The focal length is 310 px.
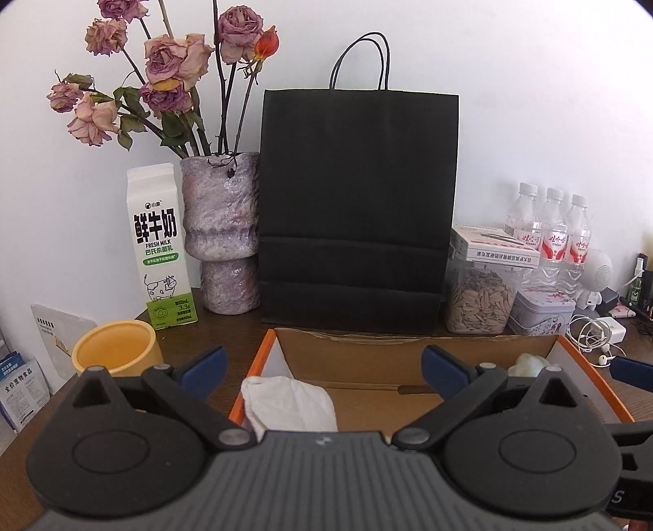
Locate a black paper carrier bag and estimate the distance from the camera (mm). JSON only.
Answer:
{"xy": [359, 204], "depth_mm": 377}

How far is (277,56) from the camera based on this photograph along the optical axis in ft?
1.329

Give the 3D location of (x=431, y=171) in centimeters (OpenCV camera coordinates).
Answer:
(13.1, -12.5, 34.4)

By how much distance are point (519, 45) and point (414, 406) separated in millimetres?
598

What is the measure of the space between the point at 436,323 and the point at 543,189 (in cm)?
31.3

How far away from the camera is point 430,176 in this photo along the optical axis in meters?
0.347

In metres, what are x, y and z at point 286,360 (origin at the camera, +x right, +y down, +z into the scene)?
(-0.040, 0.090, 0.306)

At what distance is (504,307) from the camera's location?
38.8 cm

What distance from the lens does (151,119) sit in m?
0.387

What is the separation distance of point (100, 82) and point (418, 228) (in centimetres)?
71.4

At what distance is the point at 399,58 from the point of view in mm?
388

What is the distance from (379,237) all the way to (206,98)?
370 millimetres

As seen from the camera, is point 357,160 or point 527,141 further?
point 527,141

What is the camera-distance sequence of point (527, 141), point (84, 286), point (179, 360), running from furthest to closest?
1. point (84, 286)
2. point (527, 141)
3. point (179, 360)

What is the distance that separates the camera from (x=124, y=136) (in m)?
0.314

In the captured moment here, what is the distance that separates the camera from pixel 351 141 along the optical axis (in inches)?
13.95

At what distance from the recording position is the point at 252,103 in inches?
17.04

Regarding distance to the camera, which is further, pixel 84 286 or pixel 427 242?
pixel 84 286
